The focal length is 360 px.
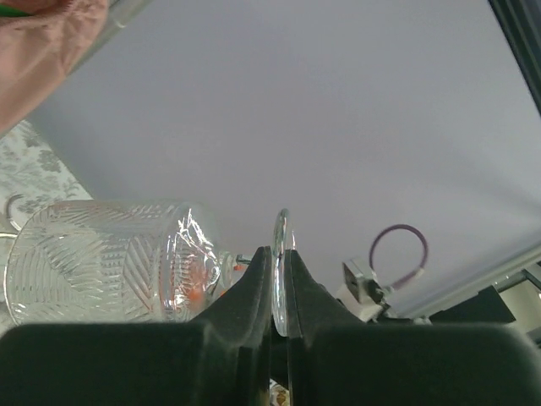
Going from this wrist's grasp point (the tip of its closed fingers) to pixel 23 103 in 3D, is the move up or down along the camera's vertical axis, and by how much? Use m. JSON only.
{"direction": "up", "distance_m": 0.147}

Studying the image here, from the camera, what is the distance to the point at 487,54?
0.760m

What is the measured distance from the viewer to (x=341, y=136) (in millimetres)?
846

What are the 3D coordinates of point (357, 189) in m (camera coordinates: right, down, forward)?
(0.215, -0.034, 0.882)

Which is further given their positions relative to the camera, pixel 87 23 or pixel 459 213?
pixel 459 213

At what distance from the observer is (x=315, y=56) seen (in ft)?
2.616

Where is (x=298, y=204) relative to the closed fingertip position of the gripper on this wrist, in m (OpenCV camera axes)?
(0.067, -0.017, 0.757)

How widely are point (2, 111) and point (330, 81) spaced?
1.983 ft

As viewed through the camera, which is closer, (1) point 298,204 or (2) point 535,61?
(1) point 298,204

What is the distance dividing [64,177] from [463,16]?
928 millimetres

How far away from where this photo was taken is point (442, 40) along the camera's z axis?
2.496 feet

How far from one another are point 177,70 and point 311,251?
21.41 inches

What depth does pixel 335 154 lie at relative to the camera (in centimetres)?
86.0

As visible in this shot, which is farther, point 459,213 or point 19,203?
point 459,213

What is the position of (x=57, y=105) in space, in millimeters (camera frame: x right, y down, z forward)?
(-506, -232, 880)

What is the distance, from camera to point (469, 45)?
0.758 metres

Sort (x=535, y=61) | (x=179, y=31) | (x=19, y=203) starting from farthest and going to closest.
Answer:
(x=535, y=61), (x=179, y=31), (x=19, y=203)

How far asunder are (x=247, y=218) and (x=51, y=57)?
0.574 metres

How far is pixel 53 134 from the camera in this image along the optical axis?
876mm

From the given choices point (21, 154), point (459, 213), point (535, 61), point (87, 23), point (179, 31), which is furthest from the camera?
point (535, 61)

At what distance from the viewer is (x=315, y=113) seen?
2.742 feet

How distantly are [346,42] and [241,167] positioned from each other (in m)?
0.367

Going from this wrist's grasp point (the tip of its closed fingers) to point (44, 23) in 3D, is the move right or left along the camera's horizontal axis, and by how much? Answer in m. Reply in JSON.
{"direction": "left", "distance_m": 0.224}

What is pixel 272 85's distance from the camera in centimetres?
82.6

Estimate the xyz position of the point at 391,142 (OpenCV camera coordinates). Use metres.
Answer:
(0.284, -0.141, 0.839)

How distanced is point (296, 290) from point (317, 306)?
0.012 metres

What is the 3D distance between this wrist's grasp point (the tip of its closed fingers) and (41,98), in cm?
48.0
